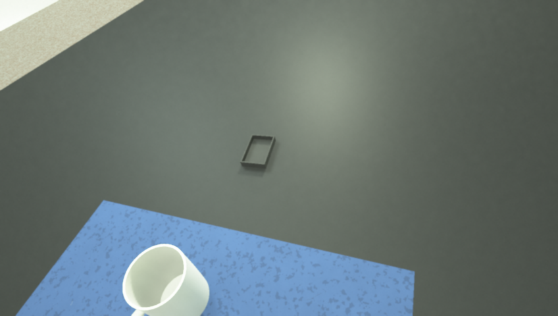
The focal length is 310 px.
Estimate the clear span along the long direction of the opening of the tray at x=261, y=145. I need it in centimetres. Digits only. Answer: 6.3
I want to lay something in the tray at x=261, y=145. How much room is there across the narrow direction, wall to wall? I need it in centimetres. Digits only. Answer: 4.1
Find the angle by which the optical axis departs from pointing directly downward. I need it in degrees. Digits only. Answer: 42
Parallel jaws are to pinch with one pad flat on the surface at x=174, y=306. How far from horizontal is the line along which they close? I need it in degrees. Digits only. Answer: 1
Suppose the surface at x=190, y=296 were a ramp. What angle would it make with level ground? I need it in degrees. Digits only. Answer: 89
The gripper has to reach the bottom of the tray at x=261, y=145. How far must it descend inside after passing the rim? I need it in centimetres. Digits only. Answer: 1.0
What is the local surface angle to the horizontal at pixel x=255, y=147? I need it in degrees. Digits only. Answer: 0
